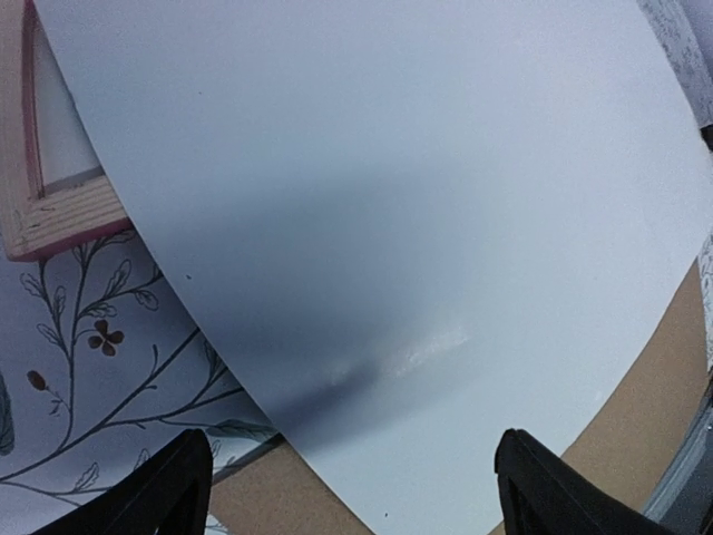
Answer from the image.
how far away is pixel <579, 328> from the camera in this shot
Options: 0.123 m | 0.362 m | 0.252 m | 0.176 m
0.176 m
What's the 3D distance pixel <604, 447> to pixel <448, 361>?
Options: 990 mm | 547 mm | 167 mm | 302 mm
167 mm
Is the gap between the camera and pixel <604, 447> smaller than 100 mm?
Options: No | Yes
No
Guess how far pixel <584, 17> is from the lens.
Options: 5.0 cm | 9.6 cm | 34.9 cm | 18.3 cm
18.3 cm
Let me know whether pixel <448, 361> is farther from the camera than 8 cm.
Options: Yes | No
Yes
